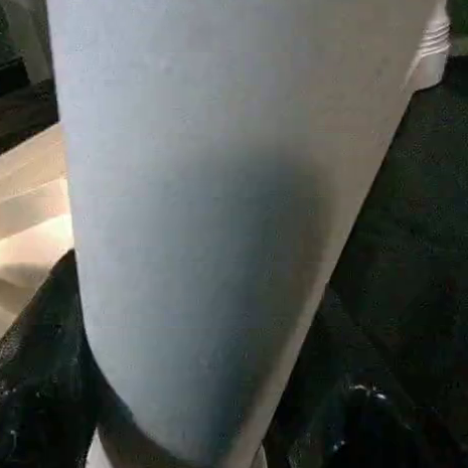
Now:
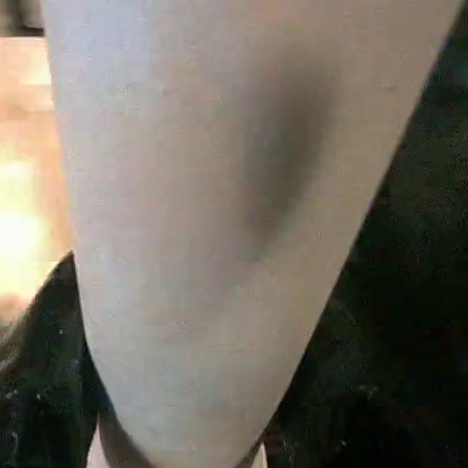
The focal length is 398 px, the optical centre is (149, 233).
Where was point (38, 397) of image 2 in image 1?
on the gripper
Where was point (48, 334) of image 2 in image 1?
on the gripper
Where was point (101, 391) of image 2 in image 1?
on the gripper
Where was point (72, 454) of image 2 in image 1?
on the gripper
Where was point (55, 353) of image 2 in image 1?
on the gripper
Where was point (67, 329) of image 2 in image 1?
on the gripper
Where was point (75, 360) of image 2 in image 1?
on the gripper
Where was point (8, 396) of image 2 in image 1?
on the gripper
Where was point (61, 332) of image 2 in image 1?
on the gripper
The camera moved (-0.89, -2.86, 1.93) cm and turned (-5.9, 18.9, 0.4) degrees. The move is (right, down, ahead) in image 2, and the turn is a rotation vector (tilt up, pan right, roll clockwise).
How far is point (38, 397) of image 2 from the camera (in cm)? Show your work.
Match in image 1: it moves with the camera, so can't triangulate
Depth by eye: about 6.3 cm
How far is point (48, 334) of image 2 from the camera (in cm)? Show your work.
Match in image 1: it moves with the camera, so can't triangulate
Depth by eye: about 7.3 cm
